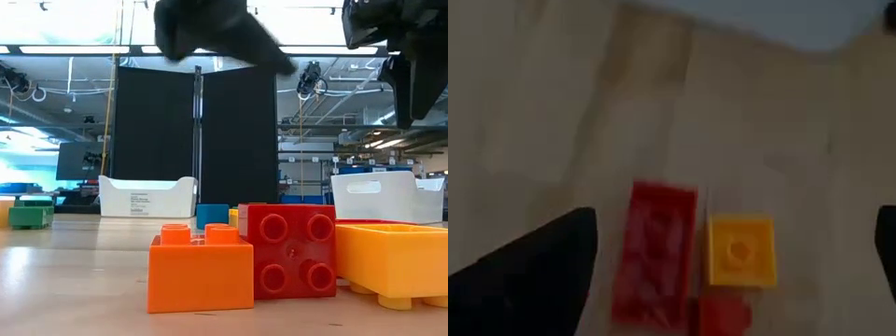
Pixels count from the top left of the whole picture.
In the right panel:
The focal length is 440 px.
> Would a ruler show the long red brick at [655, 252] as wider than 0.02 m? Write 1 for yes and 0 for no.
1
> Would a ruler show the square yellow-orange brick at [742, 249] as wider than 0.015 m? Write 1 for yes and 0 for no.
1
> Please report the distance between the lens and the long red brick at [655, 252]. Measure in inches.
about 7.8 in
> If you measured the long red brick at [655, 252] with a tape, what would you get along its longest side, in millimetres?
about 63 mm
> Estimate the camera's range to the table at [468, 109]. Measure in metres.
about 0.231 m
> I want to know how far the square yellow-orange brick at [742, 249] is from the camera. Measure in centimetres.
about 20.5 cm
